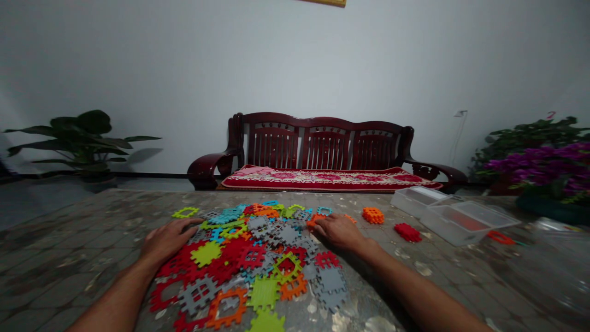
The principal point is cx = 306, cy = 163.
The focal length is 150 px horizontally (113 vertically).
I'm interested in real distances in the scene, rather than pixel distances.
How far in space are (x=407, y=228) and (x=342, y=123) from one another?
1.21 m

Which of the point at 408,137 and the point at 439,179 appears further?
the point at 408,137

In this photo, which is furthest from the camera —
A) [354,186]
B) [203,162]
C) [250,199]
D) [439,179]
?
[439,179]

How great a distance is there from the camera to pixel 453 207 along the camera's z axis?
497mm

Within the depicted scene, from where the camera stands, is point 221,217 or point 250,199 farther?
point 250,199

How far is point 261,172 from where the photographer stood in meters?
1.20

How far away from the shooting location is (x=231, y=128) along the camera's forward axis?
49.37 inches

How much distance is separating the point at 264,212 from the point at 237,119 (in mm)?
1104

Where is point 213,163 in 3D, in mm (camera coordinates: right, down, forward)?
(-550, -1, 863)

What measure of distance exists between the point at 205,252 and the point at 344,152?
1.37 m

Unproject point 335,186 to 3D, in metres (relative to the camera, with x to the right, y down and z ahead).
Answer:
(0.196, 0.200, 0.977)

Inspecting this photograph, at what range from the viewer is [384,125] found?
4.729ft

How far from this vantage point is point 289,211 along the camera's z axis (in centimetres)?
49.1

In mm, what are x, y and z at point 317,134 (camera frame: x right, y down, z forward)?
(108, -371, 1392)

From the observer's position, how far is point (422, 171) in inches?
51.40

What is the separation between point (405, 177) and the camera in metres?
1.33

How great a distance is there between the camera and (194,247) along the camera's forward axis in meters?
0.32

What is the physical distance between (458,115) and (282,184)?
2024mm

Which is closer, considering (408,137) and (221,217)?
(221,217)

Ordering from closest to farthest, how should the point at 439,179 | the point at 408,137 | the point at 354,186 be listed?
1. the point at 354,186
2. the point at 439,179
3. the point at 408,137

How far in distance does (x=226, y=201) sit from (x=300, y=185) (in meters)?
0.47

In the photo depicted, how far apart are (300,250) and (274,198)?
0.28 metres

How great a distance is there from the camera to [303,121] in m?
1.32
